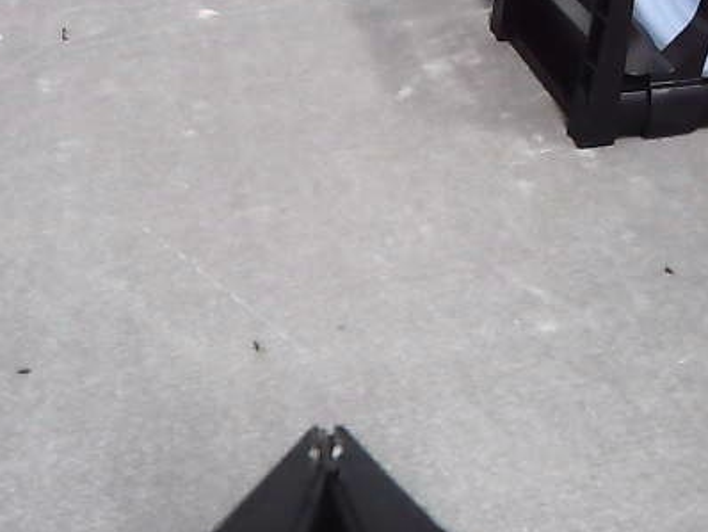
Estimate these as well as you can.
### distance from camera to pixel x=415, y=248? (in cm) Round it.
Roughly 30 cm from the viewpoint.

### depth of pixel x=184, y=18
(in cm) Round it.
Roughly 45 cm.

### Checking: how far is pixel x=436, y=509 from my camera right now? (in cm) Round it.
That's 21 cm.

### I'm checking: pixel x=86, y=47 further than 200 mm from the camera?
yes

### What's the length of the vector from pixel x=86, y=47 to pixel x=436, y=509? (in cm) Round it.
roughly 32 cm

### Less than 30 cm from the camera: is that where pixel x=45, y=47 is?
no

